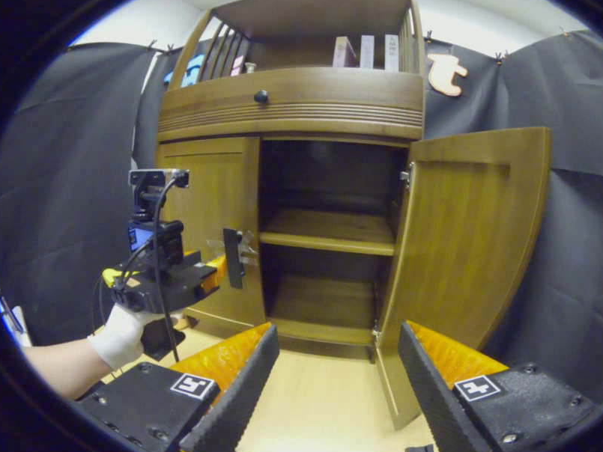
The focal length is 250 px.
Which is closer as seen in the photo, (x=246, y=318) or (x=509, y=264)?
(x=509, y=264)

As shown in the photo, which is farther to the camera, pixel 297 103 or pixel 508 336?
pixel 508 336

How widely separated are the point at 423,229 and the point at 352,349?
0.357 metres

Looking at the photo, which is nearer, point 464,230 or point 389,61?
point 464,230

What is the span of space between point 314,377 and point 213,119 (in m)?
0.547

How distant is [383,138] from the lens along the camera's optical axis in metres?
0.293

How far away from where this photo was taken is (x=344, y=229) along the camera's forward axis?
440 mm

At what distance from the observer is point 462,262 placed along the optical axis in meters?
0.150

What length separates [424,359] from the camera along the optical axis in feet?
0.286

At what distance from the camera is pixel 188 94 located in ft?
1.166

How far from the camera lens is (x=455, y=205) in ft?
0.554

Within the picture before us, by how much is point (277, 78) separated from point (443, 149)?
280 millimetres

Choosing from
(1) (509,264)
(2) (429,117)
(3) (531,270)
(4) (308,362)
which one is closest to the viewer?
(1) (509,264)

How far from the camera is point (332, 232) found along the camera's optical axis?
42.4 cm

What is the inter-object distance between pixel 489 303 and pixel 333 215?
0.452 meters

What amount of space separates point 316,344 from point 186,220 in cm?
39.1

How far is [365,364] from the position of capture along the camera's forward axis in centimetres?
38.9

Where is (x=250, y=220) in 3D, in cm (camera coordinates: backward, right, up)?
(-38.8, -8.4, 1.1)

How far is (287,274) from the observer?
0.685m

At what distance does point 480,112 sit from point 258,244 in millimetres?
1233

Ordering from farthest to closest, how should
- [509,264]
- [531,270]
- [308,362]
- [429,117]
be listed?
1. [429,117]
2. [531,270]
3. [308,362]
4. [509,264]

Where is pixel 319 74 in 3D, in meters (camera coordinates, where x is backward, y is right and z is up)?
(-0.293, 0.016, 0.259)

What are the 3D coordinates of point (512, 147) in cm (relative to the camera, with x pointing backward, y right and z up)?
(-9.1, 11.9, 5.5)
